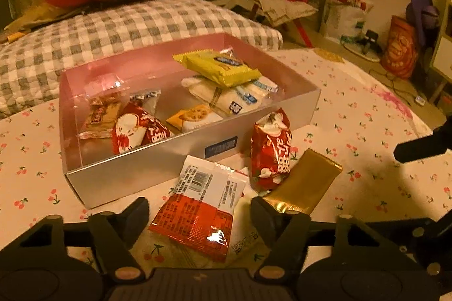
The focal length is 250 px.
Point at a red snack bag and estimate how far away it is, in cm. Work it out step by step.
Location: (270, 148)
Endpoints: (250, 149), (291, 150)
Size in the image = sqrt((291 - 250)**2 + (150 - 149)**2) = 41 px
Real size ~ 3.3 cm
Depth = focal length * real size / size in the image = 250 * 3.3 / 41 = 20.1 cm
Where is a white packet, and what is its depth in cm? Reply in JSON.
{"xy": [244, 237], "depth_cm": 15.1}
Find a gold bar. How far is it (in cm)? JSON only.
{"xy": [303, 184], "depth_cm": 18.2}
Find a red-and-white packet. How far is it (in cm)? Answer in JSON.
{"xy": [201, 204], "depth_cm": 15.6}
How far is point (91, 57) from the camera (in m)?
0.317
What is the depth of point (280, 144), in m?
0.186
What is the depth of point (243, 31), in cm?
39.6
